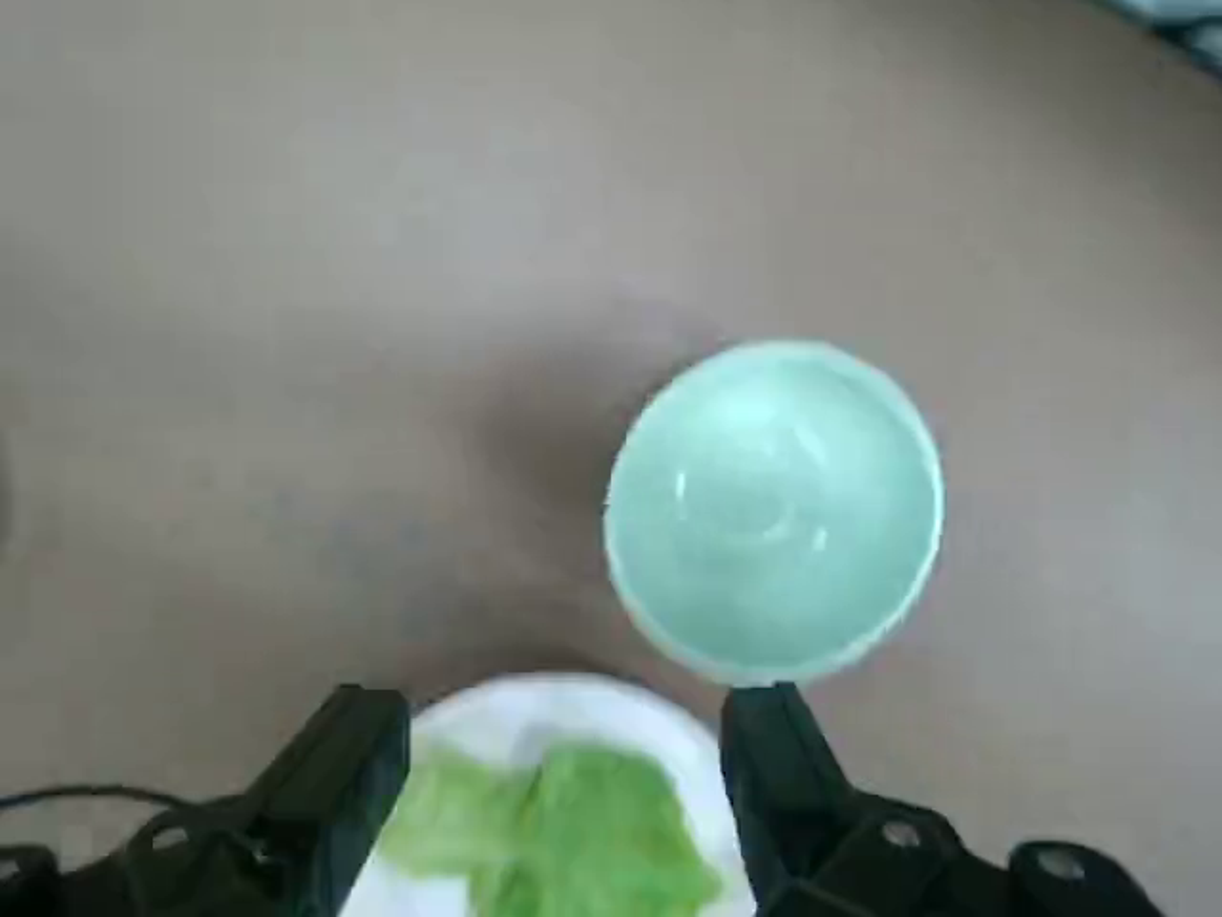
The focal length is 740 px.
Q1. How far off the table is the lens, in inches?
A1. 11.7

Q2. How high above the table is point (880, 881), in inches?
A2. 8.9

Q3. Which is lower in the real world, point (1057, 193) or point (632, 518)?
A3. point (1057, 193)

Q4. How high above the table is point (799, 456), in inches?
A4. 0.7

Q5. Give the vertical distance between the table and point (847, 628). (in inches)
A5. 1.5

